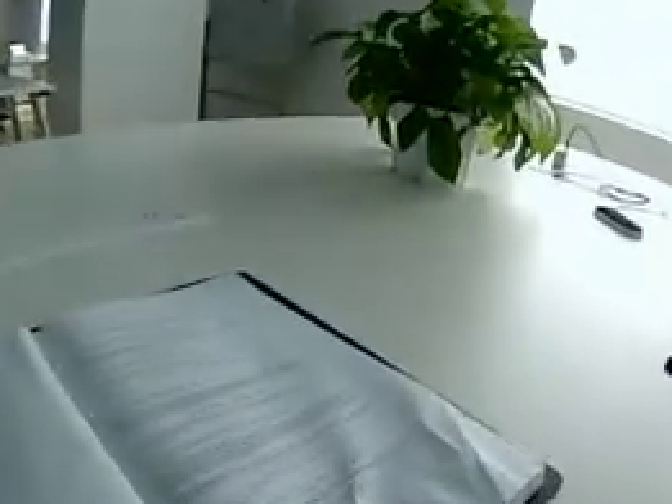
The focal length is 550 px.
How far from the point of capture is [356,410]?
302 millimetres

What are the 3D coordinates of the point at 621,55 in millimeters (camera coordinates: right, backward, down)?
(1227, -2009, -890)

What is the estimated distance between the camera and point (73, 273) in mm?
440

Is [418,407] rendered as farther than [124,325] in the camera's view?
No

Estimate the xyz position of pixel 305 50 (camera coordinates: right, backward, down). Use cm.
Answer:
(-17.4, -318.4, -125.3)

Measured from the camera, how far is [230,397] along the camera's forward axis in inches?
11.74

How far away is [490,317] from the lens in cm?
46.1

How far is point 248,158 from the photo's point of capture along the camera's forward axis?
901 millimetres

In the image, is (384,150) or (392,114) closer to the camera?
(392,114)

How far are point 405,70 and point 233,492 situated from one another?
0.722m

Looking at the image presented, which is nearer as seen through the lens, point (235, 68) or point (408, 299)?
point (408, 299)

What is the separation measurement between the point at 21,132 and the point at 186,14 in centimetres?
128.0

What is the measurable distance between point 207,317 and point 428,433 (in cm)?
18.1

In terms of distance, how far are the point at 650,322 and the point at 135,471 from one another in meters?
0.520

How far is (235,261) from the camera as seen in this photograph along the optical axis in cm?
50.1

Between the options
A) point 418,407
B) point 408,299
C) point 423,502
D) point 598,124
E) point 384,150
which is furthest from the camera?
point 598,124

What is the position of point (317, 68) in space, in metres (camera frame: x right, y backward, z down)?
(-0.096, -3.143, -1.115)

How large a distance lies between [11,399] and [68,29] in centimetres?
282.2

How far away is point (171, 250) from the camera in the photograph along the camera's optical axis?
0.507m

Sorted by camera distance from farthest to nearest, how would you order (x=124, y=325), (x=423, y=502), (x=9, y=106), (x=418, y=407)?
(x=9, y=106)
(x=124, y=325)
(x=418, y=407)
(x=423, y=502)

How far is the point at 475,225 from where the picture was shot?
70.9cm

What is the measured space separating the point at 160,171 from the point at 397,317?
1.636 feet

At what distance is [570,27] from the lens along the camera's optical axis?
2.144 m
